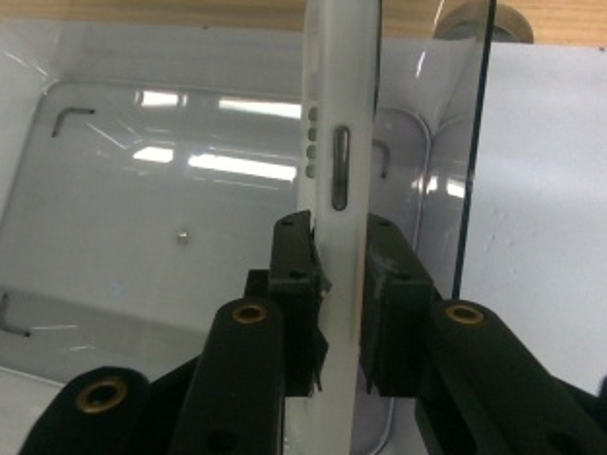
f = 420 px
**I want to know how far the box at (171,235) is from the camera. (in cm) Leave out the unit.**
21

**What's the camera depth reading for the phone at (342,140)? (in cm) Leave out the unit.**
7

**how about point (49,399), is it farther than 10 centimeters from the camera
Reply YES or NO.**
YES.

